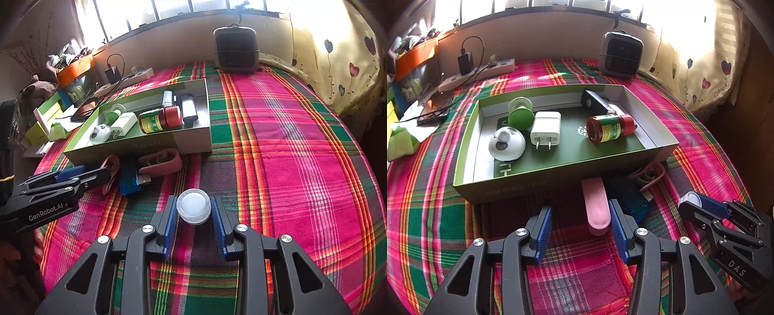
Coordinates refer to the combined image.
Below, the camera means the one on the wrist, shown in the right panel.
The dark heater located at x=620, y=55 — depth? 30.1 cm
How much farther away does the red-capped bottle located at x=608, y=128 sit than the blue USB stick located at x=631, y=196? 3.1 cm
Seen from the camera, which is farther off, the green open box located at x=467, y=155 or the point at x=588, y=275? The green open box located at x=467, y=155
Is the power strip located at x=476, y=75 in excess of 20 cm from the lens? Yes
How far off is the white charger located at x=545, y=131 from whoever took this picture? 15.4 cm
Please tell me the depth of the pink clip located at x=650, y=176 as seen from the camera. 15.0 cm
